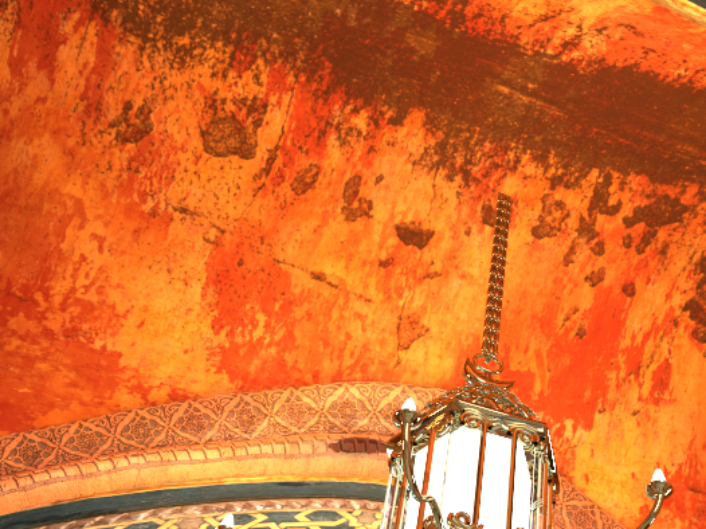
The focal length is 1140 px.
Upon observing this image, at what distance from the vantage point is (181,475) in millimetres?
4084

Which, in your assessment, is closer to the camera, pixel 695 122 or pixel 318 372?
pixel 695 122

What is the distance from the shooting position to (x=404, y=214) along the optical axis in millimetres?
4577

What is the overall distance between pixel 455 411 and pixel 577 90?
160 cm

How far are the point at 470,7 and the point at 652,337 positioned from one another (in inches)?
62.8

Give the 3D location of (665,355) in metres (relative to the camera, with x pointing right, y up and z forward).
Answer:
(1.30, -0.37, 4.62)

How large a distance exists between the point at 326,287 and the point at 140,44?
1122 millimetres

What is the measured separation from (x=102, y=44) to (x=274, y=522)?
1.89 metres

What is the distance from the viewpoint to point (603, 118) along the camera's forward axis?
4.26m

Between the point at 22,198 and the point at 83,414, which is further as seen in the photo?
the point at 22,198

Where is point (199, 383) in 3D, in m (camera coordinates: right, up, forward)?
(-0.56, -0.45, 4.39)

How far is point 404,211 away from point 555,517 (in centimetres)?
135

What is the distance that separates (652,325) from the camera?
462cm

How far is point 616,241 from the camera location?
180 inches

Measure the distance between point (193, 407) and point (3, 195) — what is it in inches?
42.5

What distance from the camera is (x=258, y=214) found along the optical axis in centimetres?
458

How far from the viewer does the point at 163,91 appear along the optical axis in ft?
14.8

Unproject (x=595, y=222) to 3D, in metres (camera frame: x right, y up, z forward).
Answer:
(0.97, 0.17, 4.54)

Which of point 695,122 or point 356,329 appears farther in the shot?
point 356,329

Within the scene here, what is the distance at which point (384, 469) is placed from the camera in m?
4.31

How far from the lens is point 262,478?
13.9ft
